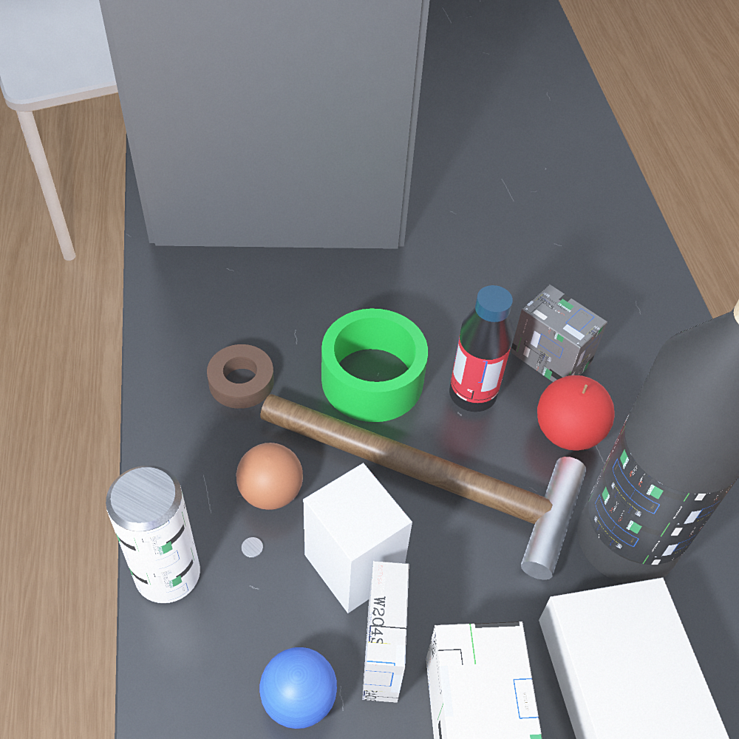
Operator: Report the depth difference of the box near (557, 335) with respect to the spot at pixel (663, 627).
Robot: 150 mm
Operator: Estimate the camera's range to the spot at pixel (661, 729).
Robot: 647 mm
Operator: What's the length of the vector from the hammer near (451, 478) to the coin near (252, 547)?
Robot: 181 mm
